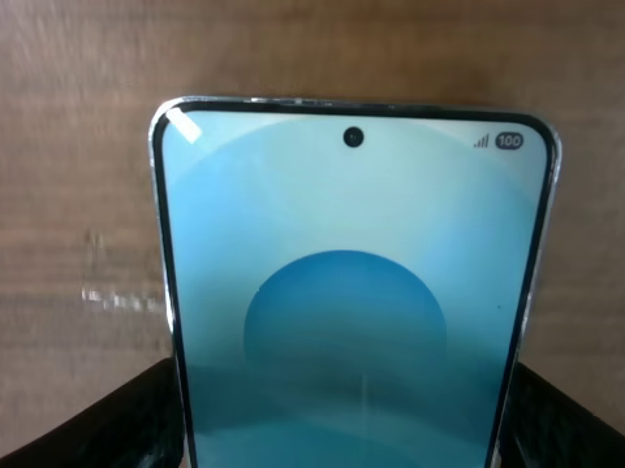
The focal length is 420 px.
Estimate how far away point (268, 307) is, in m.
0.081
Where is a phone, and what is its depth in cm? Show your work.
Location: (352, 213)
Endpoints: (166, 282), (533, 282)
Apparent span = 533 − 166 = 367 px
Actual span ≈ 6.9 cm
Depth = focal length × actual span / apparent span = 420 × 6.9 / 367 = 7.9 cm
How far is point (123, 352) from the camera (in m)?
0.096
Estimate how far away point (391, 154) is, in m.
0.071
